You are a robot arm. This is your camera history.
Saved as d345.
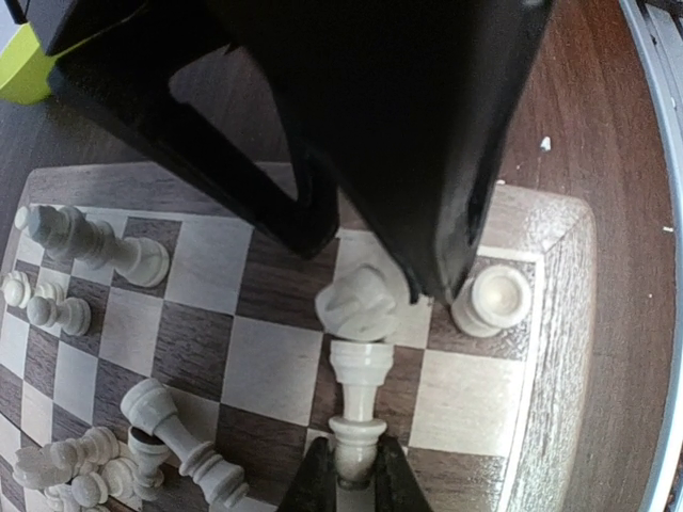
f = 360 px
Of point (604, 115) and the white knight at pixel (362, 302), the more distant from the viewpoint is point (604, 115).
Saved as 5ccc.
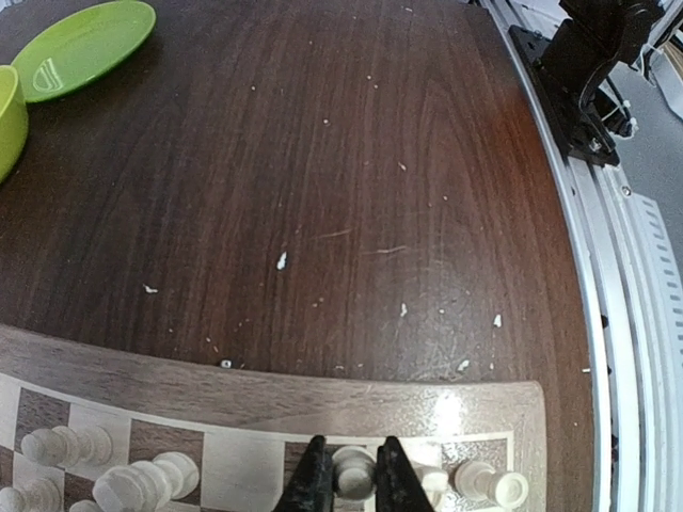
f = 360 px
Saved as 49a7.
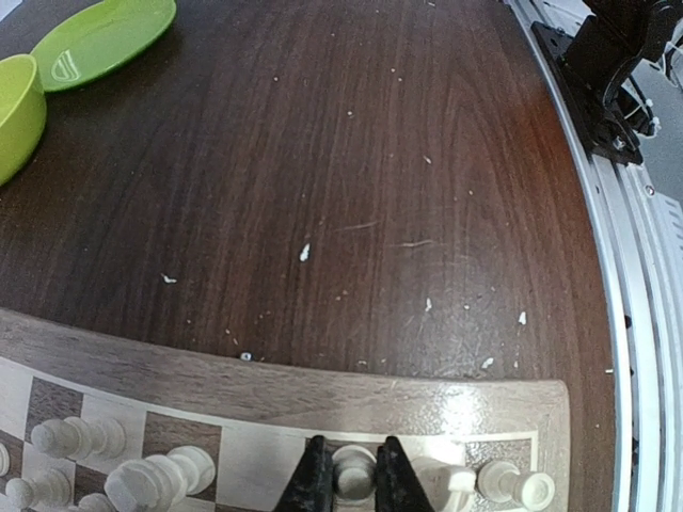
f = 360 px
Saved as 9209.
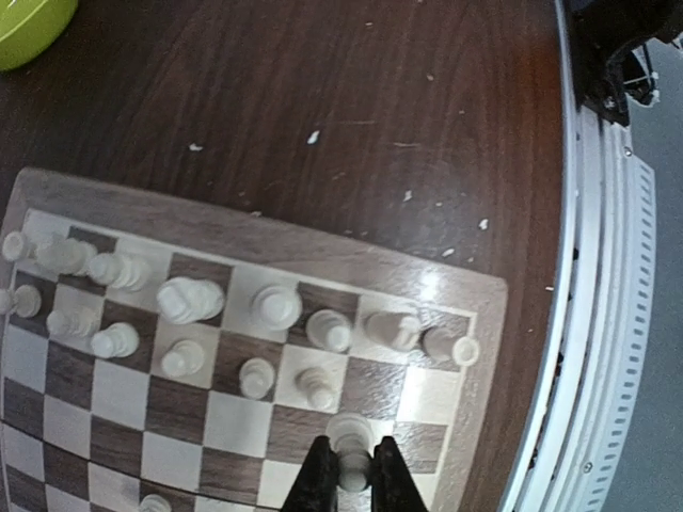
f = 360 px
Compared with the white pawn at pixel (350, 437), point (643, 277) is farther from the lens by 5.9 in.
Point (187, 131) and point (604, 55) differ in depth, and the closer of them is point (187, 131).
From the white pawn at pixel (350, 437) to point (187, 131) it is 7.1 in.
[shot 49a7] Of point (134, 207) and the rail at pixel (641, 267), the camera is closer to point (134, 207).
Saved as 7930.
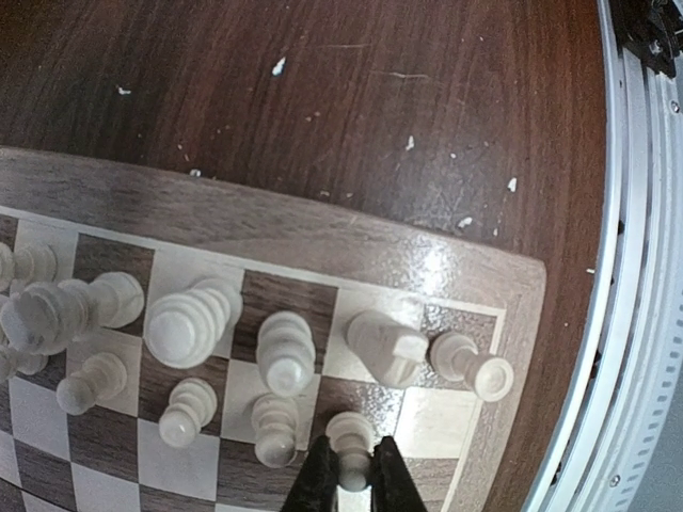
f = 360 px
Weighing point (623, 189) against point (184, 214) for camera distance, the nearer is point (184, 214).
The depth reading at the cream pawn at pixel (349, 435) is 3.8 in.
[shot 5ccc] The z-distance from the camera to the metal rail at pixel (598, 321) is 7.5 in.
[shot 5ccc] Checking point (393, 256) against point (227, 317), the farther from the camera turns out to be point (393, 256).
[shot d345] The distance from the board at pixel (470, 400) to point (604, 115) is 5.6 in.
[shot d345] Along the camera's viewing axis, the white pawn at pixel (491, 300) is 2.8 in out.
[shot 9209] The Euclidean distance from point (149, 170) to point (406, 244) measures 6.1 in.
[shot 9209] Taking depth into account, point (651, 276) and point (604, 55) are 8.2 in apart.
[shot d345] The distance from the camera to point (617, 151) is 5.0 in.
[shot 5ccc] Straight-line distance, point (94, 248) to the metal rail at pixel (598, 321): 11.8 in.
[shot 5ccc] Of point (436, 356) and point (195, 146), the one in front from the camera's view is point (436, 356).
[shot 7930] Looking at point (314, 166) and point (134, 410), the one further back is point (314, 166).
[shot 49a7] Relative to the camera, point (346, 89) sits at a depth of 8.8 in.
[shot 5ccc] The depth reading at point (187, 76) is 8.7 in.
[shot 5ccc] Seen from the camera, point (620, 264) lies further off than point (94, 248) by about 2.0 in.
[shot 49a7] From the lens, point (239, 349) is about 6.0 in away.
